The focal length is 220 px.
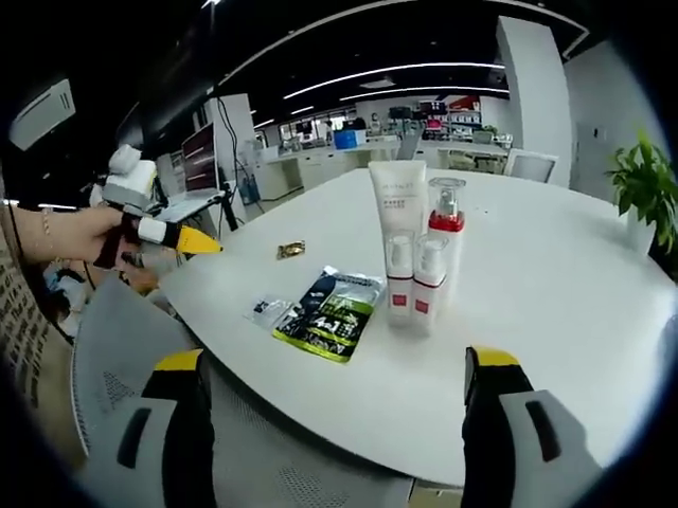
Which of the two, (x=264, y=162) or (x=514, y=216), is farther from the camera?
(x=264, y=162)

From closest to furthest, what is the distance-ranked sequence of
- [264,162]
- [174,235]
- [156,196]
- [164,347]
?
[174,235]
[164,347]
[156,196]
[264,162]

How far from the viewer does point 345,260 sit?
1.356 feet

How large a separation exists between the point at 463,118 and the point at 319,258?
206.34 inches

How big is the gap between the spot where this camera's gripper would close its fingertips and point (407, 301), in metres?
0.11

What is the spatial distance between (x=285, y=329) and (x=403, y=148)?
220.2 cm

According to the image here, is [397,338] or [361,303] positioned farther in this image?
[361,303]

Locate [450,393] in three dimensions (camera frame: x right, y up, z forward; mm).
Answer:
(112, -137, 167)

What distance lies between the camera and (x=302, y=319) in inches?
11.65

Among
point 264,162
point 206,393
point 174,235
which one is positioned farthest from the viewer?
point 264,162

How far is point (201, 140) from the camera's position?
1.944ft

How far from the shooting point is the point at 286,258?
45.9 cm

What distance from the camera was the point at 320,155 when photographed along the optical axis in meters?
2.73

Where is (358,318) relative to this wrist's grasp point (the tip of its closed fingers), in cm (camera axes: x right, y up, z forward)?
(1.7, -2.8, 15.4)

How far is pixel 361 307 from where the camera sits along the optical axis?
11.70 inches

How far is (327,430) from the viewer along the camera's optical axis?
160mm

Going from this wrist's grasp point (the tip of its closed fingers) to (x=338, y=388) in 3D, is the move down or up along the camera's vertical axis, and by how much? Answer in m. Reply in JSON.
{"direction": "down", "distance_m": 0.085}

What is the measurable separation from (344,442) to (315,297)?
21.4 centimetres

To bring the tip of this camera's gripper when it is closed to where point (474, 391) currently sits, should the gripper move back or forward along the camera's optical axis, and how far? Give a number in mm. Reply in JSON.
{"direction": "back", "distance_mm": 66}

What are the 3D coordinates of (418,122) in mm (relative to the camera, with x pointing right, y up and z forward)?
(1824, 2930, 4097)

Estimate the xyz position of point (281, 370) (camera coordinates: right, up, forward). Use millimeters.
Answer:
(-65, -137, 229)

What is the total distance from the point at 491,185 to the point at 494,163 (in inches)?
127.62

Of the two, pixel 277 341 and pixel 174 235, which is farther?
pixel 277 341

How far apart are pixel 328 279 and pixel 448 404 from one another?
261 mm

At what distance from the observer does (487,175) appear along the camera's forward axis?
0.84 m

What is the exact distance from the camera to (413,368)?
20.4 cm

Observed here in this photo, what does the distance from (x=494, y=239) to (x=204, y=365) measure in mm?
498
